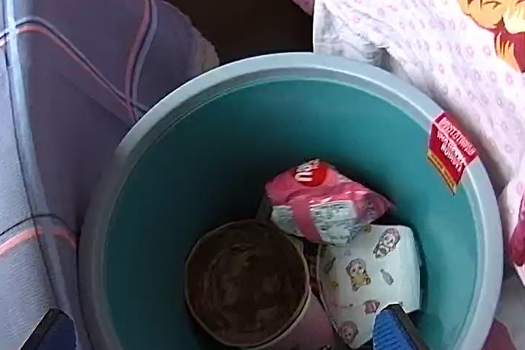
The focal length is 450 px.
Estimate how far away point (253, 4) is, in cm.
91.2
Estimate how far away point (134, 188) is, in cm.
28.1
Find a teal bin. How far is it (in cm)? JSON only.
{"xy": [193, 169], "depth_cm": 31.5}
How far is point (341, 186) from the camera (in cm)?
30.3
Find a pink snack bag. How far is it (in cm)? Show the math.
Location: (319, 205)
Opposite edges: (274, 178), (360, 229)
Span in the image = √((360 - 274)² + (229 - 178)²) = 100 px
Physical span ≈ 7.3 cm
Depth = focal length × physical span / span in the image = 450 × 7.3 / 100 = 32.9 cm
